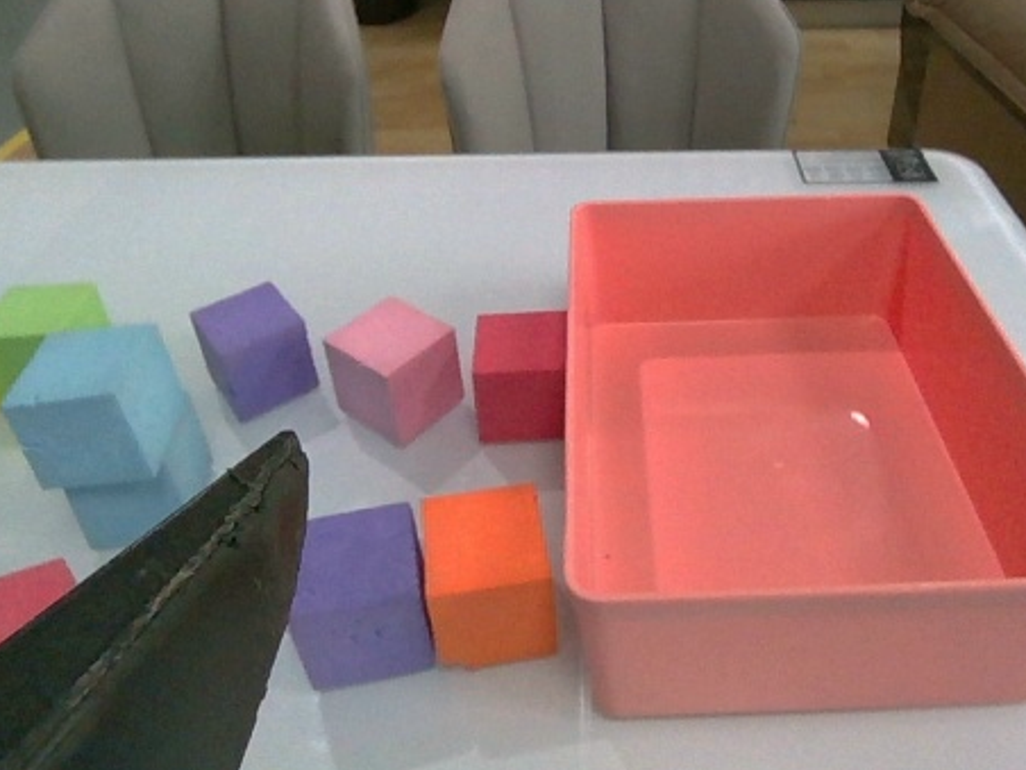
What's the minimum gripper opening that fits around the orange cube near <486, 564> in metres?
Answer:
0.059
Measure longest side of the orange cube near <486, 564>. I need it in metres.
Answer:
0.083
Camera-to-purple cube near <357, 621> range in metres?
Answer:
0.419
